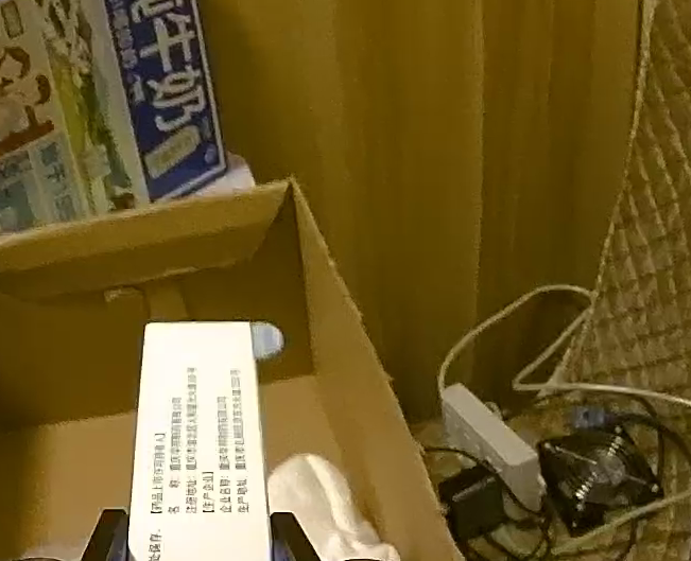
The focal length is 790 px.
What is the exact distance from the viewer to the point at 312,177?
0.794 m

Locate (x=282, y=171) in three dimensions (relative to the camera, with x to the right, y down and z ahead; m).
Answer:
(-0.060, -0.108, 0.779)

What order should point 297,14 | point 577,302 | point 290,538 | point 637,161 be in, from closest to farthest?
point 290,538
point 297,14
point 637,161
point 577,302

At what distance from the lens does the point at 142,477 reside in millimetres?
132

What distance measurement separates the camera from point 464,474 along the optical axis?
2.466ft

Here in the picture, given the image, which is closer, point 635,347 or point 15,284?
point 15,284

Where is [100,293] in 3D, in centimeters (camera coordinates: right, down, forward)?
(-12.9, 0.6, 40.5)

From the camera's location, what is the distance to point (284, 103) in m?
0.742

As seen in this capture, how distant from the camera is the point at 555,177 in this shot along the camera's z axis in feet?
2.930

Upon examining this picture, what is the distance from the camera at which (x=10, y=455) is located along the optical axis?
1.390 feet

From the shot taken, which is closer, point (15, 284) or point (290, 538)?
point (290, 538)

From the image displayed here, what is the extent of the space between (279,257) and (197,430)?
28.3 cm

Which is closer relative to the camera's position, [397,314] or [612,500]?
[612,500]

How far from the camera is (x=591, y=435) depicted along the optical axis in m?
0.825

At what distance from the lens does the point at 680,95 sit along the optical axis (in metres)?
0.689

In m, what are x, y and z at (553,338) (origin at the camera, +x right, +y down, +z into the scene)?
(0.262, 0.069, 0.973)

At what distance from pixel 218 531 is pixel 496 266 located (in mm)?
835

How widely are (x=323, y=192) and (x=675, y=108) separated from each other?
36.3 cm

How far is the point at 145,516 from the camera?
0.124m

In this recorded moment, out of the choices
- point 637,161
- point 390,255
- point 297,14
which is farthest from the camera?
point 390,255

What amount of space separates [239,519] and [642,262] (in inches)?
29.03

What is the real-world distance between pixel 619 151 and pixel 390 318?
33.9 cm

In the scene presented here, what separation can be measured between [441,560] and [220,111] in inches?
22.69
